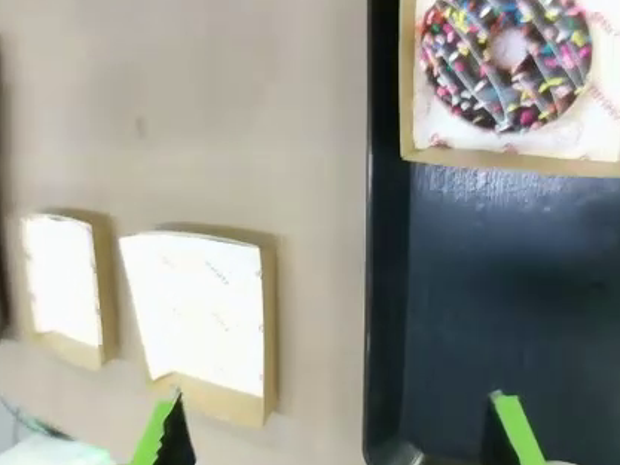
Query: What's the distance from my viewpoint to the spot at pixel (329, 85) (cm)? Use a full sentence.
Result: Relative to the camera, the spot at pixel (329, 85) sits at a depth of 35.3 centimetres.
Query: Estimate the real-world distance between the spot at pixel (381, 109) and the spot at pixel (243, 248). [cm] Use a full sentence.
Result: The distance of the spot at pixel (381, 109) from the spot at pixel (243, 248) is about 14.0 centimetres.
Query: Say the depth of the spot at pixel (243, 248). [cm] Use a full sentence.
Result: From the viewpoint of this photo, the spot at pixel (243, 248) is 37.9 centimetres away.
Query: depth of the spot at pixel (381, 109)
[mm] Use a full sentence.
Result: In camera coordinates, the spot at pixel (381, 109) has a depth of 312 millimetres.
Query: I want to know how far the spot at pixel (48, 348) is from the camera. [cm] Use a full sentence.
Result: The estimated depth of the spot at pixel (48, 348) from the camera is 53.9 centimetres.
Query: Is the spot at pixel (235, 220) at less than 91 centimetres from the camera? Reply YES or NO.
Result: YES
